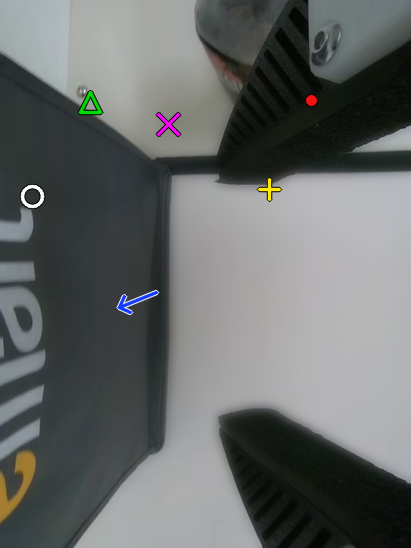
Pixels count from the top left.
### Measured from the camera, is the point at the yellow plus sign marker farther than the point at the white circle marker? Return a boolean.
True

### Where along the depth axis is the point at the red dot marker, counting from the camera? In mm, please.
72

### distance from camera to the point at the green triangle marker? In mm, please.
369

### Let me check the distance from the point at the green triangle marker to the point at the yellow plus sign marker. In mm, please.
225

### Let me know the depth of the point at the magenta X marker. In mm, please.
343

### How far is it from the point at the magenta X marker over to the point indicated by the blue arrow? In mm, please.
201

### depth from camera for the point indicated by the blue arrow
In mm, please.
252

